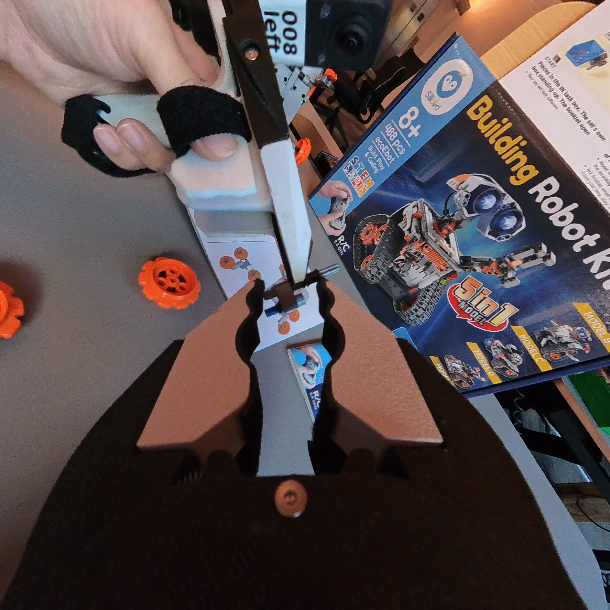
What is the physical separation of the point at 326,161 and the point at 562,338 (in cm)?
42.8

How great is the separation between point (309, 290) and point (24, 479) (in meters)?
0.24

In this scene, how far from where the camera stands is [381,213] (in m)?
0.34

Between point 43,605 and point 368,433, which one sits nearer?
point 43,605

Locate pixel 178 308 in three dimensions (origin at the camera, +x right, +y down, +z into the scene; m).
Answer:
(-0.086, 0.003, 0.185)

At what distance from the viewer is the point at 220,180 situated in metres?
0.13

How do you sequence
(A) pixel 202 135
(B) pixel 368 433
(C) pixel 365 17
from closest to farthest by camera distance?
(B) pixel 368 433 < (A) pixel 202 135 < (C) pixel 365 17

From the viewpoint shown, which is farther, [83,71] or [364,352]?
[83,71]

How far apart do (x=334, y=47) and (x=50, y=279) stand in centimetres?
22.0

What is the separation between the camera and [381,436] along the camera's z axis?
6.5 centimetres

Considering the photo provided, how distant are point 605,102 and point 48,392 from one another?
0.56 meters

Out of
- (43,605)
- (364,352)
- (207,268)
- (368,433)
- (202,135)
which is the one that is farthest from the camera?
(207,268)

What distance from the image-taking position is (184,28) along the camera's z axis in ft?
0.52

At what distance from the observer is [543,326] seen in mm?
259

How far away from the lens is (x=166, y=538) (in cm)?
4.4

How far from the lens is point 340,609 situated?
3.9 centimetres

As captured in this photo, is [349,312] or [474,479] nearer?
[474,479]

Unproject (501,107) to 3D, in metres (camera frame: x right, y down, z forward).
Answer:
(0.175, -0.176, 0.255)

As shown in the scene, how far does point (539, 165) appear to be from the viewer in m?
0.24

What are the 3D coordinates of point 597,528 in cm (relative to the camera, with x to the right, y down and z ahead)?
(211.5, 162.5, 209.1)

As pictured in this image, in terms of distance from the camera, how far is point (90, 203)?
0.612 feet

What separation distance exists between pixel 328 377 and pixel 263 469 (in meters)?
0.14

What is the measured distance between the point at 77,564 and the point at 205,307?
176 mm
